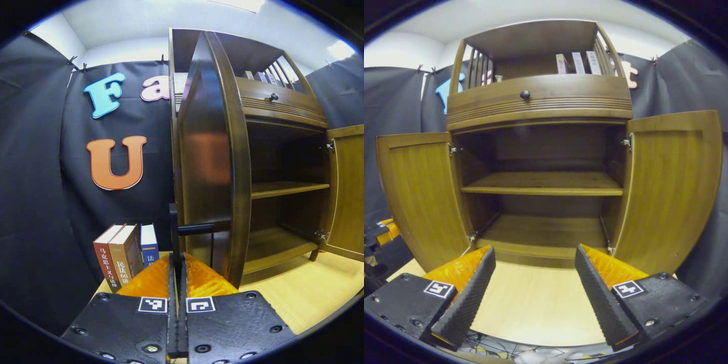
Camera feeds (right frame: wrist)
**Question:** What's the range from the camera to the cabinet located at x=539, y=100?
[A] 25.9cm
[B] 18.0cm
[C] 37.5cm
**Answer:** C

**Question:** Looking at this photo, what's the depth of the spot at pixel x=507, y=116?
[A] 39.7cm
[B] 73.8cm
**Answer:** A

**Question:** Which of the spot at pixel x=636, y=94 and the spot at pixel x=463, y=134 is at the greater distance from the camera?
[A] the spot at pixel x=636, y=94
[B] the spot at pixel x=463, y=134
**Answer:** A

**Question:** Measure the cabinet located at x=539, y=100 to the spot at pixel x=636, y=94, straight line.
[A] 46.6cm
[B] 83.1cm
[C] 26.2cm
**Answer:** B

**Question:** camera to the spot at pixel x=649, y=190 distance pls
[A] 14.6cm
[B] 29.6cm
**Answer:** B

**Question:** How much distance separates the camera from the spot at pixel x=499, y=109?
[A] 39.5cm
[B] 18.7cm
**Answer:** A

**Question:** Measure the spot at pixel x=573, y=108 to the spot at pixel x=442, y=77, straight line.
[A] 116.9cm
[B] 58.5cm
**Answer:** A

